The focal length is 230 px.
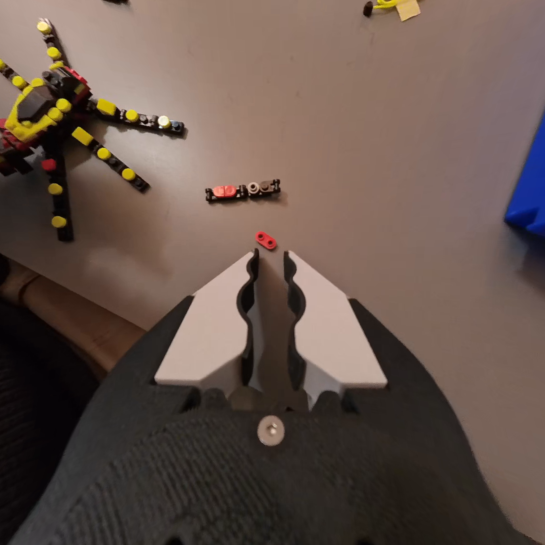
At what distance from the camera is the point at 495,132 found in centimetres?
16.4

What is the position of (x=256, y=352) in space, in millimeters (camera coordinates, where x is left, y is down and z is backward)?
(11, 53, -153)

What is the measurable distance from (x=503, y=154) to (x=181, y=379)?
242mm

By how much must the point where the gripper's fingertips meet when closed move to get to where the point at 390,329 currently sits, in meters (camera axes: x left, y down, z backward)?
(-0.078, 0.052, 0.001)

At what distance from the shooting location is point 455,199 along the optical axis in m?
0.16

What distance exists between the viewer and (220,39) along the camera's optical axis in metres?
0.18

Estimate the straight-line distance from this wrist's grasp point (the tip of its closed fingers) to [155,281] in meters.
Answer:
0.08

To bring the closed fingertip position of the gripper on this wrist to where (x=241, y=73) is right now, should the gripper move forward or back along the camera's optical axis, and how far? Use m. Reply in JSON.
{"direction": "forward", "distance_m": 0.022}

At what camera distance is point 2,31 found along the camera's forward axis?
0.18 m

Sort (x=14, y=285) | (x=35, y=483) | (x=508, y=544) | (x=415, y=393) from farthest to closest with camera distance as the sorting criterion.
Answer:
(x=14, y=285)
(x=35, y=483)
(x=415, y=393)
(x=508, y=544)

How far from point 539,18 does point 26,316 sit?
1.438 feet

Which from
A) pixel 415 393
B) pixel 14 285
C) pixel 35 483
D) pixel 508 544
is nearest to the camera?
pixel 508 544

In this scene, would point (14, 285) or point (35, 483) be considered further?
point (14, 285)

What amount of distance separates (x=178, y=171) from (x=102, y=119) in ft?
0.24

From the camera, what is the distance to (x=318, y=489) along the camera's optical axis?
42mm

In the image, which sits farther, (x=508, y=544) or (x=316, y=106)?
(x=316, y=106)

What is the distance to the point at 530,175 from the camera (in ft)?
0.49

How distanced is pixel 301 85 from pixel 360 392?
0.673 ft

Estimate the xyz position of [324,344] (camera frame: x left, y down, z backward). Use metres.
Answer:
(-0.017, 0.023, -0.074)

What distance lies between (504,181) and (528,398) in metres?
0.14

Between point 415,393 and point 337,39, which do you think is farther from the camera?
point 337,39

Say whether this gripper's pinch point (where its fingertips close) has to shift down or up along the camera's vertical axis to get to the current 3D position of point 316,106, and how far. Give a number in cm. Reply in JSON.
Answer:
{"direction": "up", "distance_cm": 10.9}

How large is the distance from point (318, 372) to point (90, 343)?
0.569 ft

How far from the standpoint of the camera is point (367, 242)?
15.9cm

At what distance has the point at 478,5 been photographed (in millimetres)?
175

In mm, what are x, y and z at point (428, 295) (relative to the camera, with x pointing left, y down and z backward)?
(-105, 15, -154)

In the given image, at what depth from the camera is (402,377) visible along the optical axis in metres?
0.07
